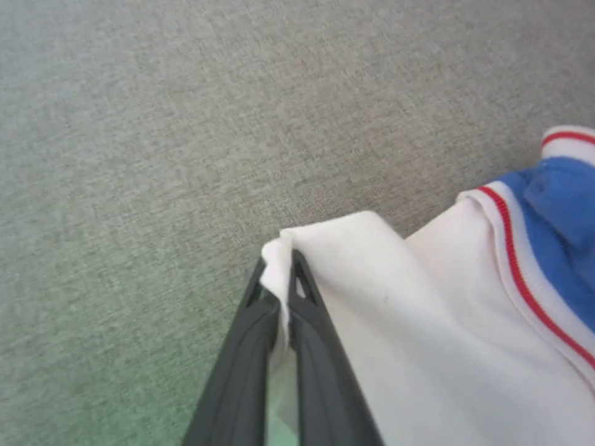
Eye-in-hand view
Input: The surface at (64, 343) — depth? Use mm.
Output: 97 mm
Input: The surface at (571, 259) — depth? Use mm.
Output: 100 mm
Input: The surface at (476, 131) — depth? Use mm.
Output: 136 mm
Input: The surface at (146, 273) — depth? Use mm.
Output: 106 mm
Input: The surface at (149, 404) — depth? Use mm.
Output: 95 mm
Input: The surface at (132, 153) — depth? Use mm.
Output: 121 mm
